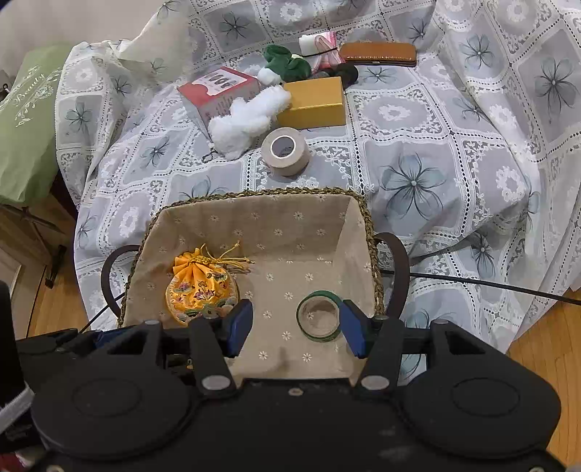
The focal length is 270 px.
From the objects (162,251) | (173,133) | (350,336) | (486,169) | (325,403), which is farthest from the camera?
(173,133)

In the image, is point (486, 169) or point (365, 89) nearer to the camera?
point (486, 169)

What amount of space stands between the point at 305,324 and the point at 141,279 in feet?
0.596

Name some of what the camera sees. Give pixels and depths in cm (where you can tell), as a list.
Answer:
- beige tape roll [287, 147]: 28.3 cm
- lace cloth [414, 181]

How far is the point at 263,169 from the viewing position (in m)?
0.302

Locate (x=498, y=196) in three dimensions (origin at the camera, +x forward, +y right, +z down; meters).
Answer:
(0.232, 0.220, -0.048)

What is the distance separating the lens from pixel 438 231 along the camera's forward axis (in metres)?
0.266

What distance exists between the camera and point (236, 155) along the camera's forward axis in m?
0.323

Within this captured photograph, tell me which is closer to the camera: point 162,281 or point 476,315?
point 476,315

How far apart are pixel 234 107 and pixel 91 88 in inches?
14.98

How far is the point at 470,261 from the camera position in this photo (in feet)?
0.974

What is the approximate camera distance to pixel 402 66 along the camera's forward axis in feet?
1.195

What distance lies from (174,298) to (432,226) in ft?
0.936

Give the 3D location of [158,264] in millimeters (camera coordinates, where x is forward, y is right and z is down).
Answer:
(284, -158, 27)

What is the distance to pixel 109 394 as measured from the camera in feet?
0.155

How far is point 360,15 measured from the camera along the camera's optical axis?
0.374m

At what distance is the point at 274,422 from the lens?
49 millimetres

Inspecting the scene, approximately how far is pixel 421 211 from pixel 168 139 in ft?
1.300
